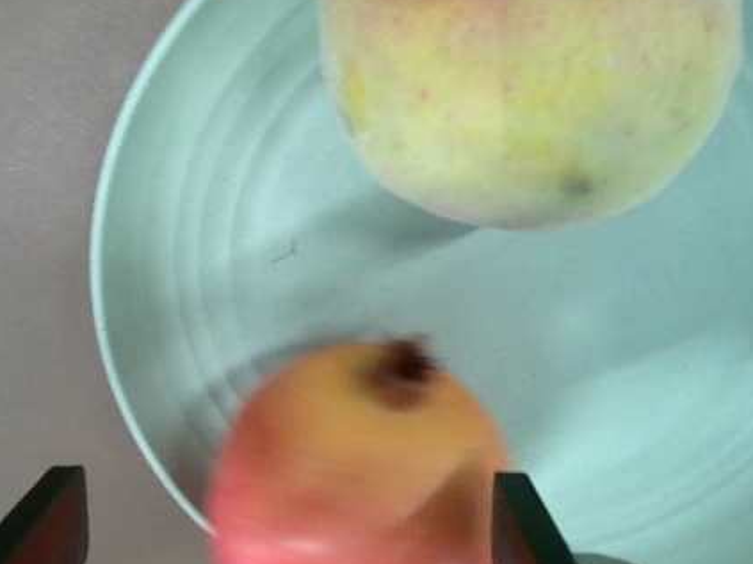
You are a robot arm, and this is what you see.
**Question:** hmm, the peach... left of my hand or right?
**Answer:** Right.

